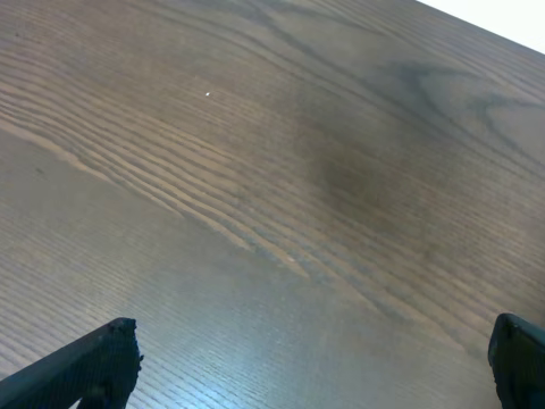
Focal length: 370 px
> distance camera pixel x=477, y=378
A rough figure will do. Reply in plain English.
Maybe 32 cm.
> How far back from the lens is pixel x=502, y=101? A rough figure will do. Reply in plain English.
Roughly 39 cm from the viewpoint.
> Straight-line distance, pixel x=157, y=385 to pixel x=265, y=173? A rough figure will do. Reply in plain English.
Just about 22 cm.
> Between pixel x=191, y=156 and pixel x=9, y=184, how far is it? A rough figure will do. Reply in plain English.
roughly 18 cm
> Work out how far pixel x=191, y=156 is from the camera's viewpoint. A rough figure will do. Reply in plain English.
It's about 39 cm away.
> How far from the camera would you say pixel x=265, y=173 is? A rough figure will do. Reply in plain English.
Somewhere near 38 cm.
